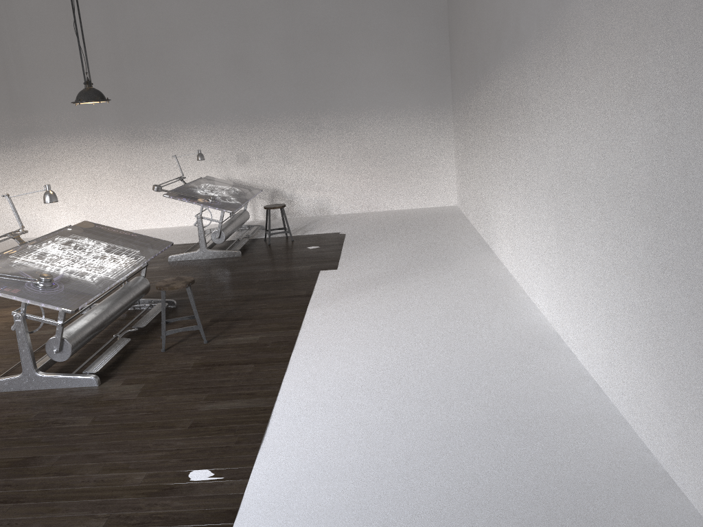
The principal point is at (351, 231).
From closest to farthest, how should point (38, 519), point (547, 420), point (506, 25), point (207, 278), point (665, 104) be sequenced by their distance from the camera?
point (665, 104) → point (38, 519) → point (547, 420) → point (506, 25) → point (207, 278)

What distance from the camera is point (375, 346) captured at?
4653mm

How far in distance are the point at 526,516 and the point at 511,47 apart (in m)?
4.09

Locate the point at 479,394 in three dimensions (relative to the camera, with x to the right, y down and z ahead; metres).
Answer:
(0.79, 1.01, 3.77)

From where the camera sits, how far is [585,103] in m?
3.61

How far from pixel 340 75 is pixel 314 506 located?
26.7 feet

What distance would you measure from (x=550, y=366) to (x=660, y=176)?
1770 millimetres

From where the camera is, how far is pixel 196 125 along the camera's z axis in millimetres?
10280

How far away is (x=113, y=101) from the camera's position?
10261 mm

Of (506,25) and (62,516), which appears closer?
(62,516)

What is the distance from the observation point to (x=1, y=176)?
34.8ft

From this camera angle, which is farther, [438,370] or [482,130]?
[482,130]

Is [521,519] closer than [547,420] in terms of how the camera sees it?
Yes

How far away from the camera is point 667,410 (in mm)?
2812

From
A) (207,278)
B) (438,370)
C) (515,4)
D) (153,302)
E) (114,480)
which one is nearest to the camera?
(114,480)

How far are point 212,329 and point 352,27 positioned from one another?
20.6ft

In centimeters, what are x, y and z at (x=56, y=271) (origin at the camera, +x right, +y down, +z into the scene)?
(-226, 30, 466)

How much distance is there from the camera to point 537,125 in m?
4.74

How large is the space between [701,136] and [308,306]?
3.96 meters

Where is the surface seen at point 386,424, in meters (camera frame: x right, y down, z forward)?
(0.20, 1.11, 3.51)

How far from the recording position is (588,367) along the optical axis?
3923mm

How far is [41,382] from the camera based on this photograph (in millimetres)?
4367

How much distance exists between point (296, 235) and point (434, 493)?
6432 millimetres
